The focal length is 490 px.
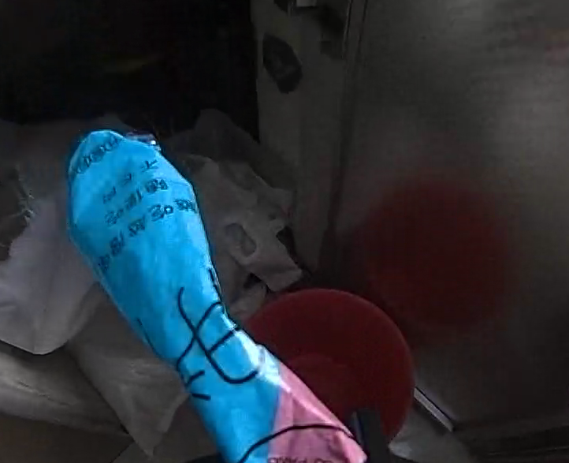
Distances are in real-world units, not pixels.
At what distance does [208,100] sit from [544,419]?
0.505 m

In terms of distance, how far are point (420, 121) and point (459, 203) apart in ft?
0.224

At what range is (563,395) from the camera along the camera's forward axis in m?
0.366

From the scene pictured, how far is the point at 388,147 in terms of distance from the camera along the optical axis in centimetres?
35.9

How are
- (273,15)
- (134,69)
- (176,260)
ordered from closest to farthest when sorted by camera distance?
(176,260) → (273,15) → (134,69)

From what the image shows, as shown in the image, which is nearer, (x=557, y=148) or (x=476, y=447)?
(x=557, y=148)

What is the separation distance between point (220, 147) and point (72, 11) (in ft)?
0.745

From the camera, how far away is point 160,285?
0.096 meters

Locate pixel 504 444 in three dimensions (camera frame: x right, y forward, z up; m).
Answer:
(0.300, 0.556, -0.282)

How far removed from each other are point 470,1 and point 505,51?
1.20 inches

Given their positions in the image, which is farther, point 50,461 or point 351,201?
point 50,461

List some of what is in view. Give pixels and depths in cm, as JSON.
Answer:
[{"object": "metal cabinet door", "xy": [515, 118], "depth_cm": 24.0}, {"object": "red round lid", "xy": [340, 356], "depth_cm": 70.4}]

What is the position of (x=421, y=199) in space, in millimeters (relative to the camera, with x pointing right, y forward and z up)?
(108, 371, 26)

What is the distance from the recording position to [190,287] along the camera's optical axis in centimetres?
9.6

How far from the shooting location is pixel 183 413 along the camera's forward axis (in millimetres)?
745

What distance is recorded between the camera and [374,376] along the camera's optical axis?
63.4 centimetres

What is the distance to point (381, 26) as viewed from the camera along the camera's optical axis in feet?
0.902

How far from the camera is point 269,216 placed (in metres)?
0.618
